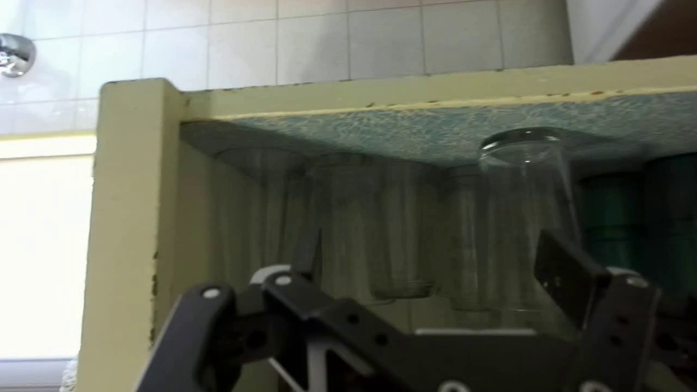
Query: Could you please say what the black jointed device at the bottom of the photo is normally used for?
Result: Gripping and picking up objects
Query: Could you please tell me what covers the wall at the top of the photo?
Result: Pale square tiles
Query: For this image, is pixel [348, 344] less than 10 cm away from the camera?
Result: yep
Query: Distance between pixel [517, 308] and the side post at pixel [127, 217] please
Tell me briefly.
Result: Roughly 30.0 cm.
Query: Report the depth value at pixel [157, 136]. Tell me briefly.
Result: Around 25.8 cm.
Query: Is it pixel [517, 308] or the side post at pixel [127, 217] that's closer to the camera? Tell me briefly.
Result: The side post at pixel [127, 217], I think.
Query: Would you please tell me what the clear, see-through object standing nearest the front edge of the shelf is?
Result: It is a drinking glass, turned upside down.
